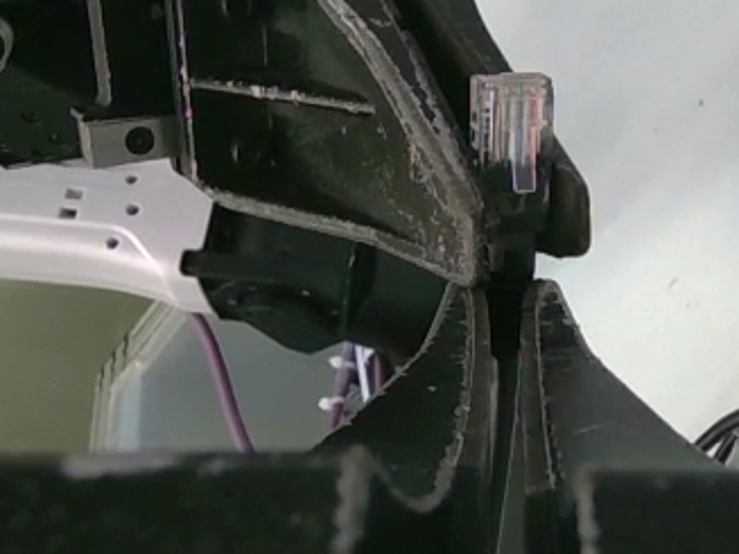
| camera depth of the point at x=455, y=254 | 139 mm |
| distance from camera to the point at x=681, y=405 | 365 mm |
| the point at x=129, y=195 range from camera | 448 mm |
| spatial distance the point at x=249, y=335 to the point at x=681, y=405 | 446 mm |
| nearer to lens (the point at x=536, y=399 / the point at x=125, y=197) | the point at x=536, y=399 |
| point-to-point distance the point at x=536, y=399–the point at x=125, y=197 | 383 mm |
| lens-to-point at x=249, y=335 distance | 750 mm |
